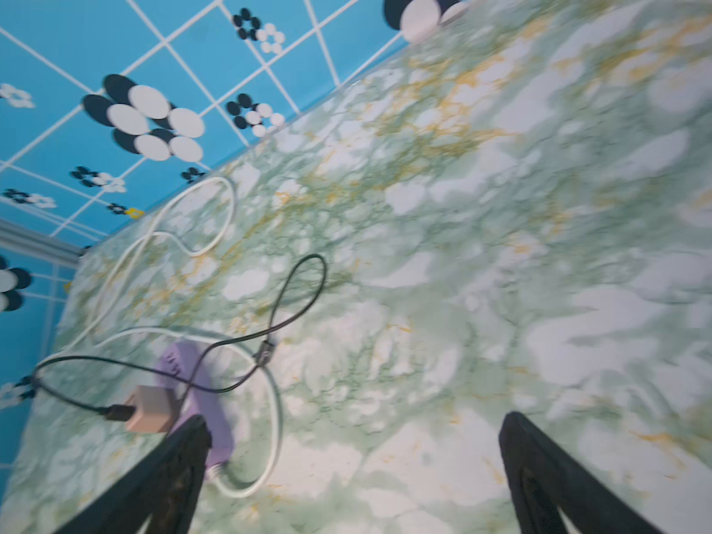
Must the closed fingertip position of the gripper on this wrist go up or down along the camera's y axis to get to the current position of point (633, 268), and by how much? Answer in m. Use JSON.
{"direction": "up", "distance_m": 0.048}

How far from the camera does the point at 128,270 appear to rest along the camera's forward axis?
0.552m

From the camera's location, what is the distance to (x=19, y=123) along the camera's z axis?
477 mm

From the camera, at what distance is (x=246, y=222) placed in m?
0.451

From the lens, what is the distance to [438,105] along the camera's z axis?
367mm

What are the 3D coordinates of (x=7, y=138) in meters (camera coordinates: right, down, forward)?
(-0.606, -0.207, 0.494)

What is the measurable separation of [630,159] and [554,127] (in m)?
0.068

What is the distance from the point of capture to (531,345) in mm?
240

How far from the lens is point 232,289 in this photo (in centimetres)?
41.4

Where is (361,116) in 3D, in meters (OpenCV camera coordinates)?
(0.007, -0.200, 0.421)

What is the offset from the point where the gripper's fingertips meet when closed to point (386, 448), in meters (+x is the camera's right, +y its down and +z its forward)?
(0.029, 0.095, 0.163)

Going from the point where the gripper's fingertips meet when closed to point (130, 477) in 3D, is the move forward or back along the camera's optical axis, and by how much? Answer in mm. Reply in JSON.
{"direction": "back", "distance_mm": 24}

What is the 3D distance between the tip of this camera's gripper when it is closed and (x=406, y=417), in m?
0.185

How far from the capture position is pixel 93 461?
0.417 metres

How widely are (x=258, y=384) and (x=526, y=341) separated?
0.274m

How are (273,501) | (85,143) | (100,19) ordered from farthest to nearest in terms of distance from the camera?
(85,143) → (100,19) → (273,501)

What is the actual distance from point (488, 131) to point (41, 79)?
643 millimetres

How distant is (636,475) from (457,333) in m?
0.130

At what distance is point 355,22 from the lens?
421 mm

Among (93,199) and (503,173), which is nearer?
(503,173)

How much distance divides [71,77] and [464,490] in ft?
2.292

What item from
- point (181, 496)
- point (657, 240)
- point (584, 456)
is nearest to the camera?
point (181, 496)

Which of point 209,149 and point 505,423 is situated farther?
point 209,149

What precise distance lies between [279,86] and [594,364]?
524mm

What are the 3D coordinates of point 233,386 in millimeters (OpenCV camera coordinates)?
(-145, 131, 350)

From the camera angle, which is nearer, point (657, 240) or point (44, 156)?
point (657, 240)

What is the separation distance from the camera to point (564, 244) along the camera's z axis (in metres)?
0.254
